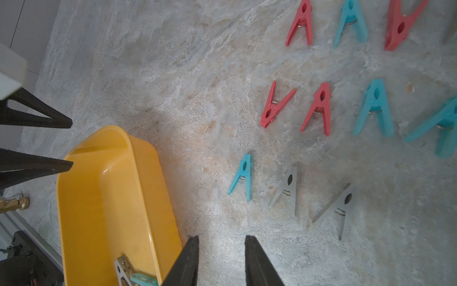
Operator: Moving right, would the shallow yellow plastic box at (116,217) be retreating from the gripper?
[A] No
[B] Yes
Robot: [A]
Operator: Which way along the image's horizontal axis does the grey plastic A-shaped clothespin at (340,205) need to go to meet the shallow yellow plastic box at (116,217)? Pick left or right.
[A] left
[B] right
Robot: [A]
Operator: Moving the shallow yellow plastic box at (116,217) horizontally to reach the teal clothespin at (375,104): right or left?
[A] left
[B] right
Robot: [B]
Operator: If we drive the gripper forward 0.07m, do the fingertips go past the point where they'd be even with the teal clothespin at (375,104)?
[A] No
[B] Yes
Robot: [A]
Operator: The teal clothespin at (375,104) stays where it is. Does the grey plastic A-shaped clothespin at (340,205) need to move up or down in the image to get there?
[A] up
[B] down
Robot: [A]
